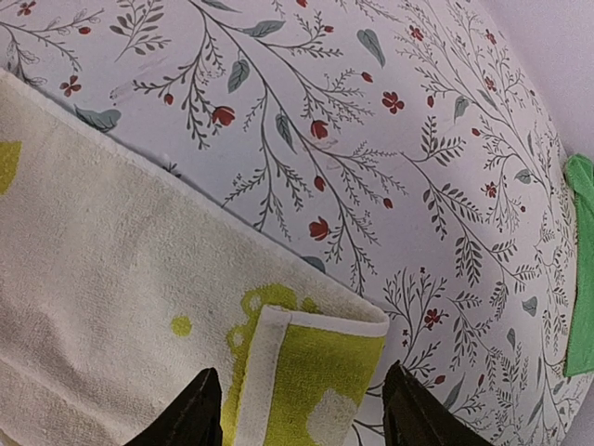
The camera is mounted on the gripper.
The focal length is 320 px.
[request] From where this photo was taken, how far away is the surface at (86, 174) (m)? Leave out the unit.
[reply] 0.127
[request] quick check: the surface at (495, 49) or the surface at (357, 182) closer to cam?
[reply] surface at (357, 182)
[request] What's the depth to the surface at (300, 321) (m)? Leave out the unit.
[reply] 0.144
